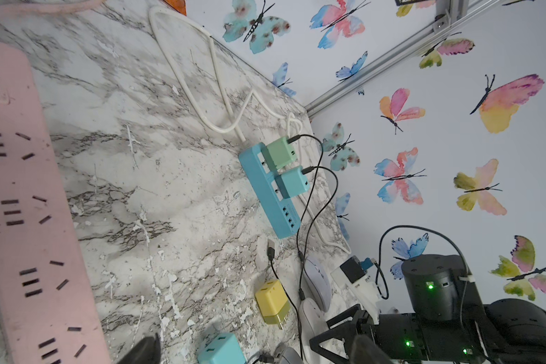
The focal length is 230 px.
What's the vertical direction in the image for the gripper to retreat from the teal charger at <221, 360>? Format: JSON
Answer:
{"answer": "up"}
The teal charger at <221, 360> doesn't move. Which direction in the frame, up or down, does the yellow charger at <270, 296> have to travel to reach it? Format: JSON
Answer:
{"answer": "down"}
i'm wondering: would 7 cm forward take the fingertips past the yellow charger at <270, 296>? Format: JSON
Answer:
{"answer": false}
